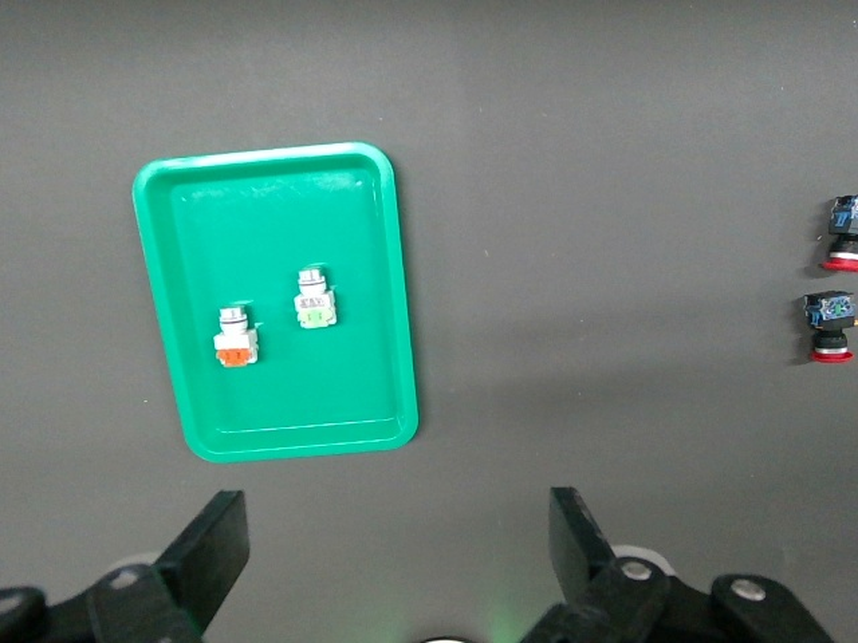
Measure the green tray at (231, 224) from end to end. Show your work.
Physical size: about 32.8 cm
Endpoints: (260, 151), (290, 455)
Size in the image = sqrt((290 - 260)^2 + (455 - 151)^2) = 305 px
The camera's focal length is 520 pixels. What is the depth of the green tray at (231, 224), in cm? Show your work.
Distance = focal length * physical size / size in the image = 520 * 32.8 / 305 = 55.9 cm
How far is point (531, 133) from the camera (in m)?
0.532
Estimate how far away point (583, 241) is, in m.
0.560
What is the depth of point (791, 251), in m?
0.564
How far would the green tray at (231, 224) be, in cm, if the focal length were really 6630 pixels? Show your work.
Distance = focal length * physical size / size in the image = 6630 * 32.8 / 305 = 713.0 cm
